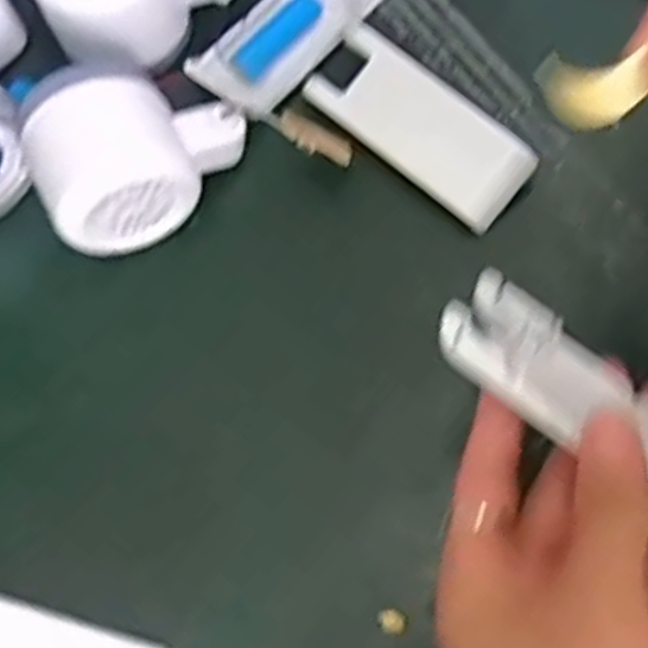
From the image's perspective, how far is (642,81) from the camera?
0.245 meters

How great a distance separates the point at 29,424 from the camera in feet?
1.321

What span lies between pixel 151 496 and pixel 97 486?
2.1cm

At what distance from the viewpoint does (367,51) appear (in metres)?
0.420

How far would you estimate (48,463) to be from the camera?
1.300 feet

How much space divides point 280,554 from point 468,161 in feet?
0.586

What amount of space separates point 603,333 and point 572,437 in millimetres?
108

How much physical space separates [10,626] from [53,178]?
164 millimetres

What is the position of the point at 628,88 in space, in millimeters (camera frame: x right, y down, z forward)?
(79, -61, 246)

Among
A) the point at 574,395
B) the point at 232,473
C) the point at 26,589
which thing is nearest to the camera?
the point at 574,395

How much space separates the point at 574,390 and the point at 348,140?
0.163 metres

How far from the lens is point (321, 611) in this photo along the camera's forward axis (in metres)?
0.387

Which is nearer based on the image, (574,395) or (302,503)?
(574,395)

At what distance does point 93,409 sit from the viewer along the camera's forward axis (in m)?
0.407

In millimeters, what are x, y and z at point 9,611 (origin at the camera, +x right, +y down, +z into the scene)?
(-111, 103, 360)

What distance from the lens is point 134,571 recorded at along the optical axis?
1.262 ft

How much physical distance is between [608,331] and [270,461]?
0.151 meters

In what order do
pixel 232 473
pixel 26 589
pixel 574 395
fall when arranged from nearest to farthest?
pixel 574 395
pixel 26 589
pixel 232 473

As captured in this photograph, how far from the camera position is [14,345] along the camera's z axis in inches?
16.36

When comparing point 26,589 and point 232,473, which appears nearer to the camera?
point 26,589

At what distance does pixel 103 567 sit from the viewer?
38.2 cm

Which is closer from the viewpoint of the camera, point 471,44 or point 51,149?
point 51,149

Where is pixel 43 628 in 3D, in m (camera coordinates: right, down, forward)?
(-0.099, 0.109, 0.358)
